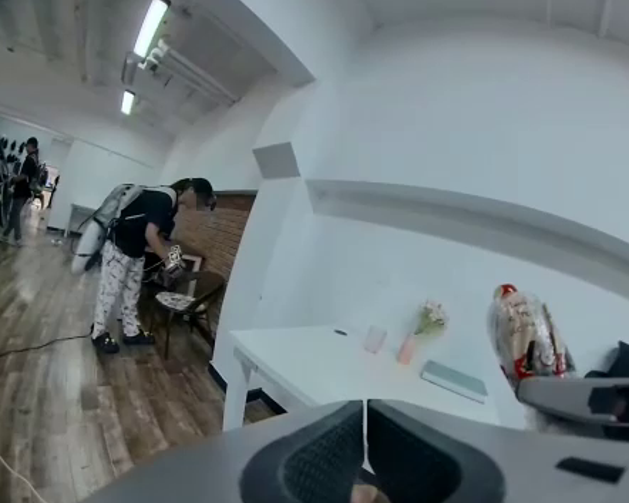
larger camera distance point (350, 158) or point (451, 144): Point (350, 158).
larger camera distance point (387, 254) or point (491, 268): Point (387, 254).
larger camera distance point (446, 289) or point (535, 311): Point (446, 289).
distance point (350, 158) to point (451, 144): 19.6 inches.
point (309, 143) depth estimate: 48.2 inches.
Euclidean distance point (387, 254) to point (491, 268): 18.6 inches.
